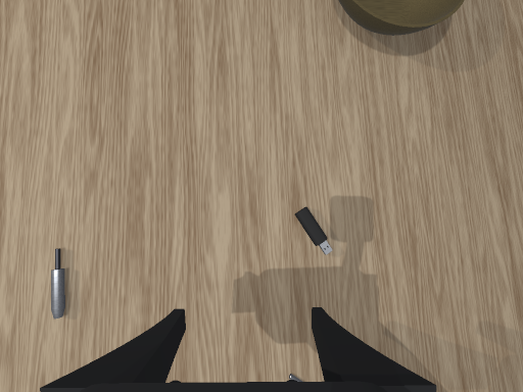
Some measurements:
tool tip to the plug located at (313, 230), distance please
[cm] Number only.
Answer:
12.4
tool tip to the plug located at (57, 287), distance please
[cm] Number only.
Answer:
18.5
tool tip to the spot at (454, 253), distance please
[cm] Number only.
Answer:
24.6
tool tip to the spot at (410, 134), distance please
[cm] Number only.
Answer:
26.0
